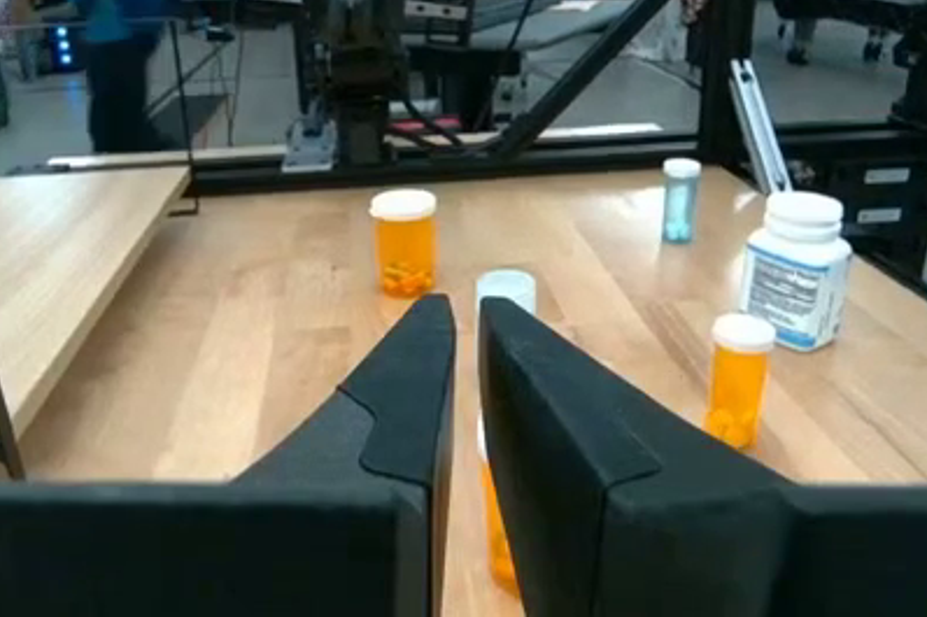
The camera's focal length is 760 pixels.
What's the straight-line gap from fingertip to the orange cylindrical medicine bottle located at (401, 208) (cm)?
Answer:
39.8 cm
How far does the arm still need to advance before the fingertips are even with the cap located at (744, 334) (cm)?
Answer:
20.2 cm
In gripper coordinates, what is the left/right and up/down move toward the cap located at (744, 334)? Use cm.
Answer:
14.8 cm right, 11.4 cm down
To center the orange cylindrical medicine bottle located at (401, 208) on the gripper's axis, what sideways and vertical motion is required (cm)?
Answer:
0.4 cm left, 11.9 cm down
